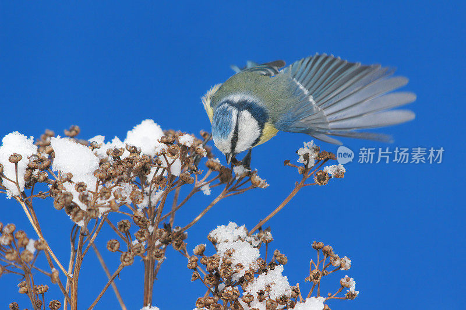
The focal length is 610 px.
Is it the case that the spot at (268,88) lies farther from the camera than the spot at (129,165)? Yes.
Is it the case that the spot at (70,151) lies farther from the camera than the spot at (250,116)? No.
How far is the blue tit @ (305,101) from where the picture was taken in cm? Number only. 27.1
